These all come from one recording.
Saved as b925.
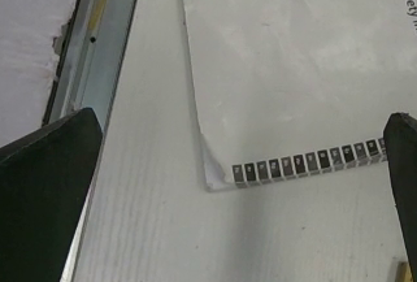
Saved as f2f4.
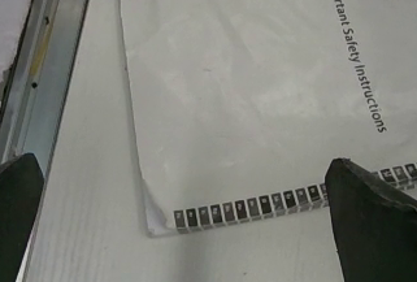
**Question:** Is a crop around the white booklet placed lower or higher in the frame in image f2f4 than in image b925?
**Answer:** Lower.

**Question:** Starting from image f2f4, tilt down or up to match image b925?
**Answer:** Down.

